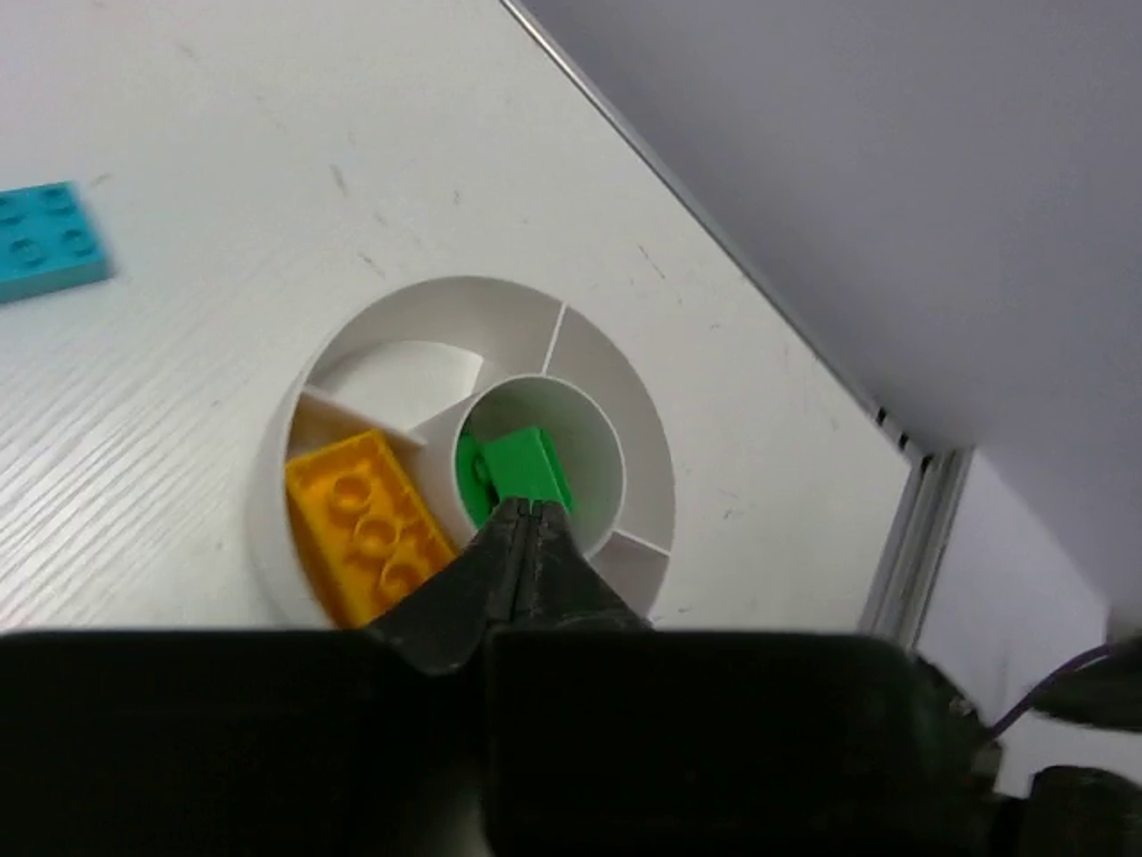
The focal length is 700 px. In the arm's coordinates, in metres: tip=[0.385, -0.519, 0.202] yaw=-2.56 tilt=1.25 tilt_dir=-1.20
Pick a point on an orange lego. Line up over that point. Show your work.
Orange lego: pixel (370, 543)
Going straight down, the gripper lands at: (415, 553)
Error right in the image ≈ -0.013 m
Error up in the image ≈ 0.002 m
Image right, in the arm's axes = (cos(yaw), sin(yaw)) = (cos(-2.56), sin(-2.56)) = (-0.836, -0.549)
Image up, in the arm's axes = (-sin(yaw), cos(yaw)) = (0.549, -0.836)
Move = error right × image right + error up × image up = -0.013 × (-0.836, -0.549) + 0.002 × (0.549, -0.836) = (0.012, 0.005) m
New position = tip + move = (0.385, -0.519) + (0.012, 0.005) = (0.397, -0.514) m
Length of the move = √(0.012² + 0.005²) = 0.013 m
Lined up already (within 0.02 m)? 0.013 < 0.02, so yes
